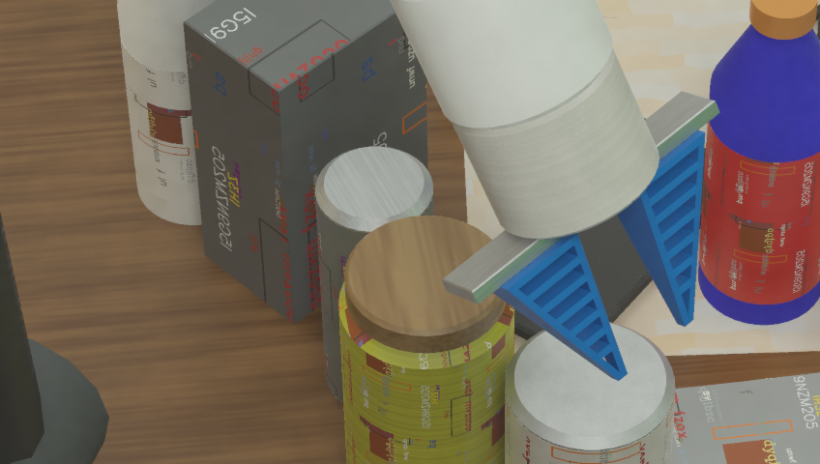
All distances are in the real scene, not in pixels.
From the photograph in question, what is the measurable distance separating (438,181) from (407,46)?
0.139 metres

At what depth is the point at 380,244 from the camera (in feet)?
4.888

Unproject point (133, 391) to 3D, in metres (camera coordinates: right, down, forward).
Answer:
(-0.131, 0.076, 1.627)

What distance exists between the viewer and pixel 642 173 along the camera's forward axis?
1195mm

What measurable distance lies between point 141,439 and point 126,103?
0.736 feet

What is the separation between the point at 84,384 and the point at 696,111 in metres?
0.353

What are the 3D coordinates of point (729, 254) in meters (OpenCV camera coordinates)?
(0.151, 0.011, 1.621)

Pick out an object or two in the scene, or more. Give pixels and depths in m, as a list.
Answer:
- box (290, 125): 1.559 m
- bottle (764, 170): 1.570 m

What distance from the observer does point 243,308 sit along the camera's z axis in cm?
166.2

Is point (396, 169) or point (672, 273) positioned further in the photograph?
point (396, 169)

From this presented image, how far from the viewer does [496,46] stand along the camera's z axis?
115.2cm

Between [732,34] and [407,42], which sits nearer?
[407,42]

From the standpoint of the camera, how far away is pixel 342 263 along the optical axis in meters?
1.539

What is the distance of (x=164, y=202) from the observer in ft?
5.556

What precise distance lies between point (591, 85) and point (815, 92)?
395 millimetres

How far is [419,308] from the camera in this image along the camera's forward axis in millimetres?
1464

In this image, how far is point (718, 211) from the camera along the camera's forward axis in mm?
1607
